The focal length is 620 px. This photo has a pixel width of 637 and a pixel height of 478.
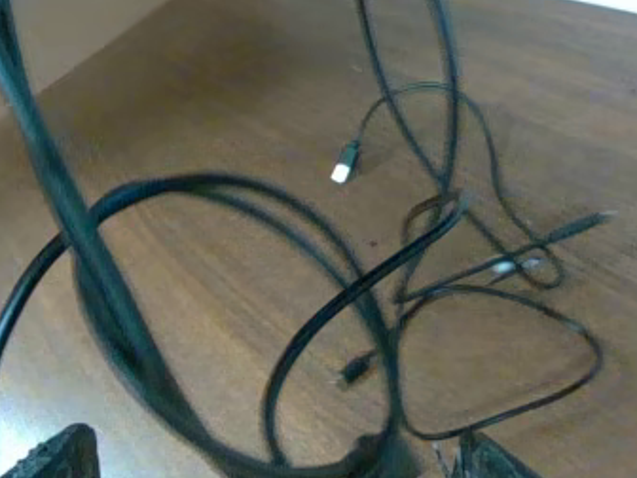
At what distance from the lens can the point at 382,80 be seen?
1.841 ft

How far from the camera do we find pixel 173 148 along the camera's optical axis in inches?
23.58

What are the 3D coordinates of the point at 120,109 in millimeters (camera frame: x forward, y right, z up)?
(681, -224, 147)

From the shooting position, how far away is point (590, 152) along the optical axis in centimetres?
44.2

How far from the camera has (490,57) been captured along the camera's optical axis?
0.541 m

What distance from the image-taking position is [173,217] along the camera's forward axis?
0.533 metres

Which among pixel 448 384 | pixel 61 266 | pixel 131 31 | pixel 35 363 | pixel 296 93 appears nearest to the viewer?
pixel 448 384

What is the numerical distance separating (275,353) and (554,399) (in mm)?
172

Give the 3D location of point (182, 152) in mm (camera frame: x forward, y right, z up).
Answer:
(590, -132, 84)

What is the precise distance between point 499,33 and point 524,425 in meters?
0.366

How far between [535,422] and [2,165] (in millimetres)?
613

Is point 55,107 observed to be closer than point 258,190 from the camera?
No

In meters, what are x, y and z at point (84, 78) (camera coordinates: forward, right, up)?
(0.756, -0.296, 0.202)

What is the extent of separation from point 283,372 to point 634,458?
0.654 feet

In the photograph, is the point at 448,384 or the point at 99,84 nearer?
the point at 448,384

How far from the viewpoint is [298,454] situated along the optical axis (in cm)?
36.2

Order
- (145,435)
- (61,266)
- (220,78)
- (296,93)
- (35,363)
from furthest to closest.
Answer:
(220,78) > (296,93) > (61,266) > (35,363) > (145,435)

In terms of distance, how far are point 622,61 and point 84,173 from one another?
50.0 cm

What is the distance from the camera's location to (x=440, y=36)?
576 millimetres

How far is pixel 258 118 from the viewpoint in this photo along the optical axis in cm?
58.7

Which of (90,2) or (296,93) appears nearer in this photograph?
(296,93)

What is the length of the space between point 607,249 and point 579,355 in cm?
7.7

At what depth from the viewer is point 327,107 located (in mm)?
568
